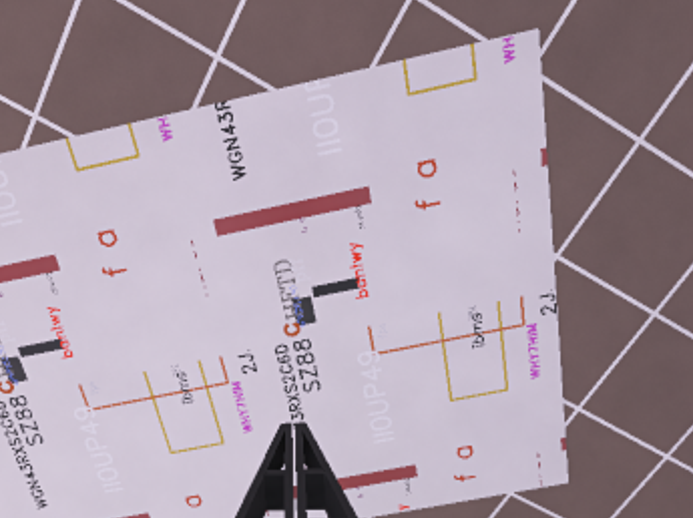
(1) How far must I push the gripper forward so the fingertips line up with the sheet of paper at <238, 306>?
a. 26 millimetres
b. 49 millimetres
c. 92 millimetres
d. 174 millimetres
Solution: c. 92 millimetres
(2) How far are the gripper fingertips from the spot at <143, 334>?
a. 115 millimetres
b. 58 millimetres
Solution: a. 115 millimetres
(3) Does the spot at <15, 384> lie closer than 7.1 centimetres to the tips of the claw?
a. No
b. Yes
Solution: a. No
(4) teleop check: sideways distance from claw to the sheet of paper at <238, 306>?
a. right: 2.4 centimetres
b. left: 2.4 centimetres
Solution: b. left: 2.4 centimetres
